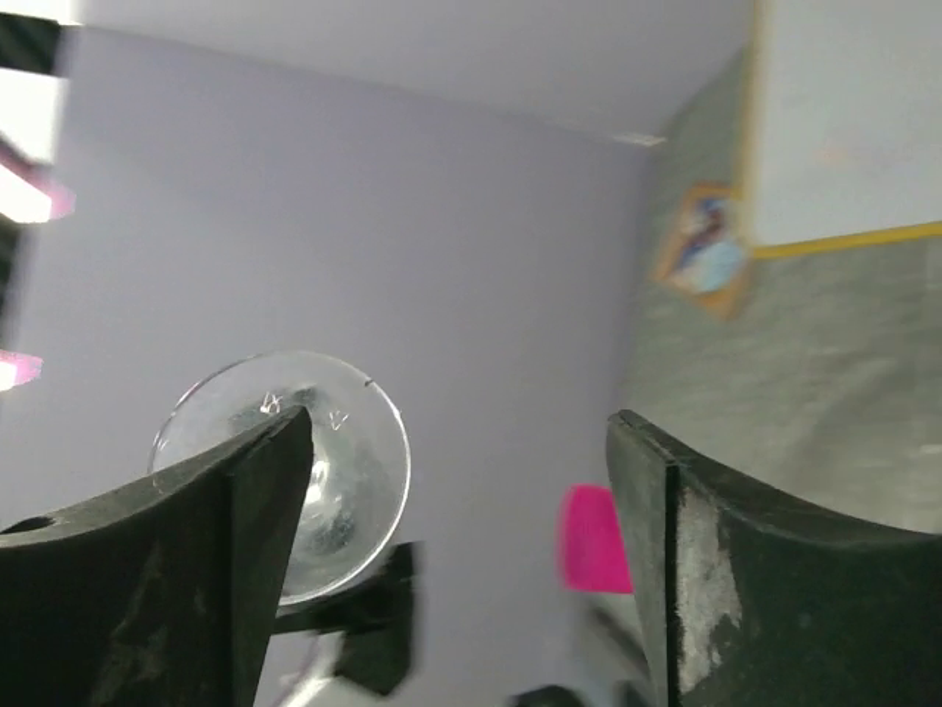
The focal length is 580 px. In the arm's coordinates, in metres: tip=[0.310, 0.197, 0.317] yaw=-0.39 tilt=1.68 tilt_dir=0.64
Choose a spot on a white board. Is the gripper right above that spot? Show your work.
White board: at (842, 161)
Where the gripper would land: right of the picture
Gap right in the picture ≈ 0.102 m (measured in the arm's xy plane; from this camera angle, the point appears left of the landing spot)
Gap up in the picture ≈ 0.187 m
Picture right, in the arm's axes = (cos(yaw), sin(yaw)) = (cos(-0.39), sin(-0.39)) = (0.925, -0.380)
Picture up, in the arm's axes = (-sin(yaw), cos(yaw)) = (0.380, 0.925)
Move = gap right × picture right + gap up × picture up = 0.102 × (0.925, -0.380) + 0.187 × (0.380, 0.925) = (0.165, 0.134) m
New position = tip + move = (0.310, 0.197) + (0.165, 0.134) = (0.475, 0.331) m
Distance to move = √(0.165² + 0.134²) = 0.213 m
Lined up (within 0.02 m)? 0.213 ≥ 0.02, so no
